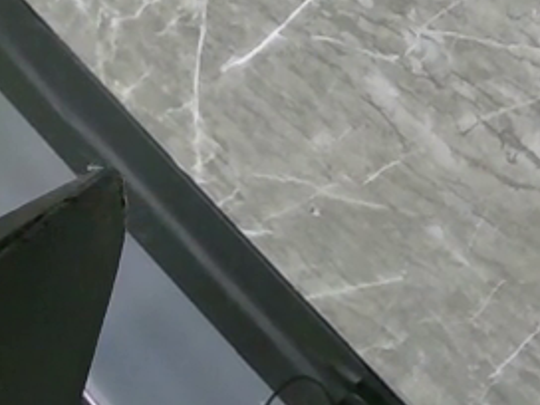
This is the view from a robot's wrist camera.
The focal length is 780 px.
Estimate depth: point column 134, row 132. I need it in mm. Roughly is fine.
497mm
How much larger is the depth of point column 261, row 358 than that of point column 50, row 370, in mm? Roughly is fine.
403mm
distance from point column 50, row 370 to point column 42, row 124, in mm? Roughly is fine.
494mm
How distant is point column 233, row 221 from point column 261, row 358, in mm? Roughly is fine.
110mm
